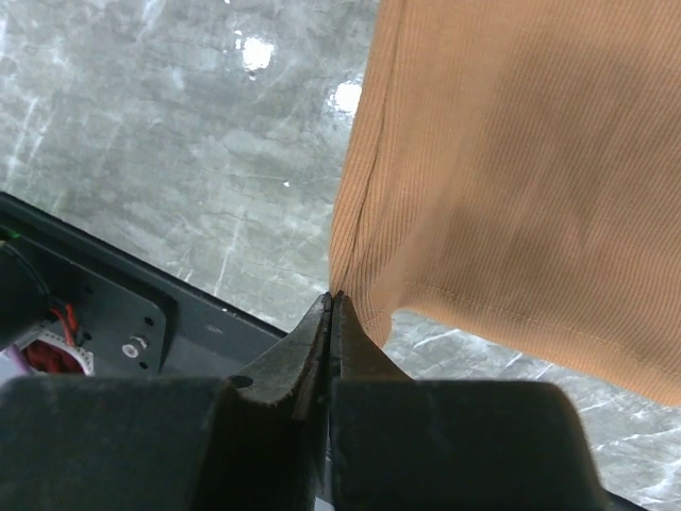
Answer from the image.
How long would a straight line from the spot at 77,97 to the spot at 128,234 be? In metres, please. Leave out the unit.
0.070
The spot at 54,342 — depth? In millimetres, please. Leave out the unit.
266
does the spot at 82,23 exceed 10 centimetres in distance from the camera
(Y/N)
Y
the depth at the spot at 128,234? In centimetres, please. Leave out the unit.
22.2
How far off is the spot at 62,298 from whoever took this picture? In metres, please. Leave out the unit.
0.244
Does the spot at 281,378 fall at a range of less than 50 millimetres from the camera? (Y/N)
N
